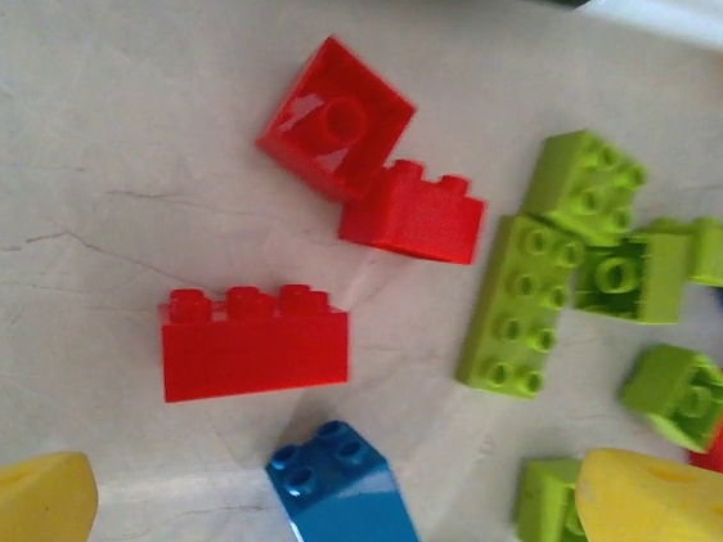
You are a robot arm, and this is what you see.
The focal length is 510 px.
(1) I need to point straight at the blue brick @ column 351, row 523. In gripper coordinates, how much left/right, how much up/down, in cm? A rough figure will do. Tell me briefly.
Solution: Go 1 centimeter to the right and 5 centimeters down.
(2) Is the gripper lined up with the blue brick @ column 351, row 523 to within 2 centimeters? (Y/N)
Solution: N.
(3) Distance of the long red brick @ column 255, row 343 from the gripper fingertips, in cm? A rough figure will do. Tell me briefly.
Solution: About 4 centimeters.
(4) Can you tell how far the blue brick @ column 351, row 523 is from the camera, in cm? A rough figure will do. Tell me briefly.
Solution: About 14 centimeters from the camera.
